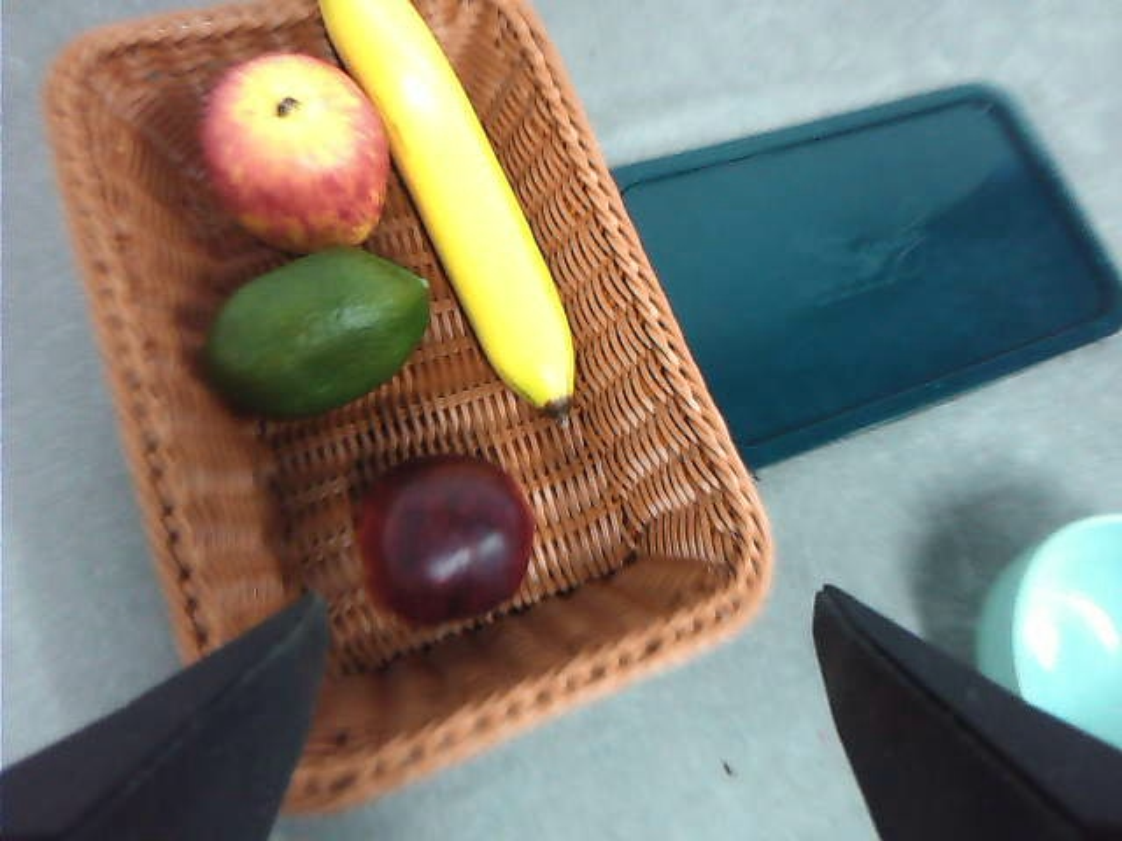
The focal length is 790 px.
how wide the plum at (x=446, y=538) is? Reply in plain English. The plum at (x=446, y=538) measures 5.9 centimetres across.
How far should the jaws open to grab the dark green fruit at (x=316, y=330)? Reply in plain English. For the dark green fruit at (x=316, y=330), the width is 5.5 centimetres.
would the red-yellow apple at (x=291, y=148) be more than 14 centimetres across no
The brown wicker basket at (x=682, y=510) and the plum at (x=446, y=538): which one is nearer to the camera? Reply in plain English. In the comparison between the brown wicker basket at (x=682, y=510) and the plum at (x=446, y=538), the closer to the camera is the plum.
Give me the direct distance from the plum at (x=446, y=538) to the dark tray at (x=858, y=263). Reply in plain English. The vector from the plum at (x=446, y=538) to the dark tray at (x=858, y=263) has a length of 26.5 centimetres.
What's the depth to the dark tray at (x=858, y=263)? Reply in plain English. In this image, the depth of the dark tray at (x=858, y=263) is roughly 40.7 centimetres.
